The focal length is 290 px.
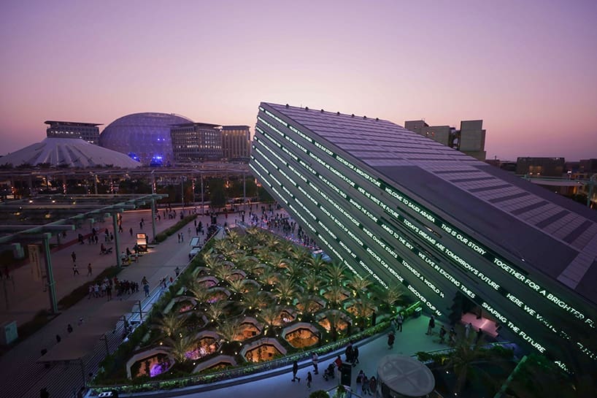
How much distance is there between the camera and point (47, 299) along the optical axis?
25203 mm

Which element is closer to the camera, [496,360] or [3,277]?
[496,360]

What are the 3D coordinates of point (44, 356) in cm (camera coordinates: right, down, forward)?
(-1350, 837, 1556)

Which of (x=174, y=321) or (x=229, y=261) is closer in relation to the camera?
(x=174, y=321)

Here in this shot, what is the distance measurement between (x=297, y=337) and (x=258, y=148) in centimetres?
3352

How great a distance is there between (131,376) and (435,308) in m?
21.1

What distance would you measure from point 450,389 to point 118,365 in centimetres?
1897

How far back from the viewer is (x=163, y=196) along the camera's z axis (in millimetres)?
40031

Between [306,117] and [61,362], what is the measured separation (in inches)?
1379

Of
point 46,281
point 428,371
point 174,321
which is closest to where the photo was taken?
point 428,371

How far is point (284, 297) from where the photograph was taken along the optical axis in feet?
83.5

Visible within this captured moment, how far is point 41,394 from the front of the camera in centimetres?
1420

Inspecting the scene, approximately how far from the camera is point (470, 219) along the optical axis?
2028cm

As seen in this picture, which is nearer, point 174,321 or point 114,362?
point 114,362

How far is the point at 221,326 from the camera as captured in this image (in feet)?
65.3

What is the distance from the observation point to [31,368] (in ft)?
55.6

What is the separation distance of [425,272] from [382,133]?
26486mm

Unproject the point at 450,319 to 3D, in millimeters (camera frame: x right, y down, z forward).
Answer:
(11087, 8774, 21359)

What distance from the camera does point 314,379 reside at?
16359mm

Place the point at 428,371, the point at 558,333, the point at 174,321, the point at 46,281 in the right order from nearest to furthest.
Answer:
the point at 428,371 < the point at 558,333 < the point at 174,321 < the point at 46,281

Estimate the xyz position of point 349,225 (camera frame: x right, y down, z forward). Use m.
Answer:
(5.14, 2.66, 29.72)

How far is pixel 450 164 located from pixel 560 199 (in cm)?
1158

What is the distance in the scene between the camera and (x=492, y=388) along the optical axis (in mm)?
14977
